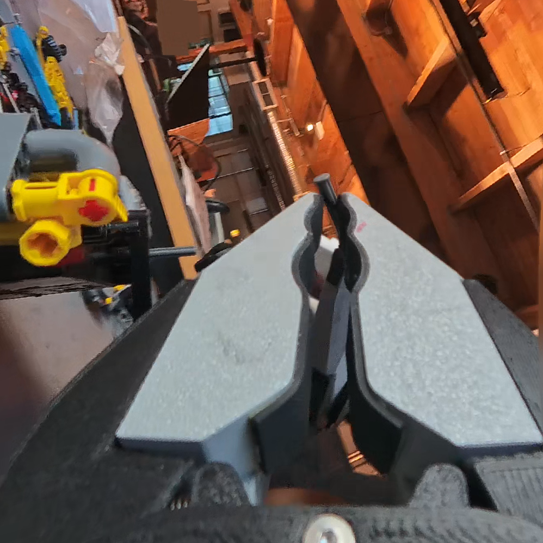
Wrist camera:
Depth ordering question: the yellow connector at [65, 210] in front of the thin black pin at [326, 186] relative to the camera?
yes

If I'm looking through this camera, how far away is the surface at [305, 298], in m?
approx. 0.091 metres

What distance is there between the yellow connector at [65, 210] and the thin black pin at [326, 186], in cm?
approx. 7.6 centimetres

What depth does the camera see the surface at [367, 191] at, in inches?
approx. 174.8 inches

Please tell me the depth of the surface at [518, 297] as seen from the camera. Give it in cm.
approx. 391.4 centimetres

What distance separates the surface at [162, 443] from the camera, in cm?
approx. 6.9 centimetres

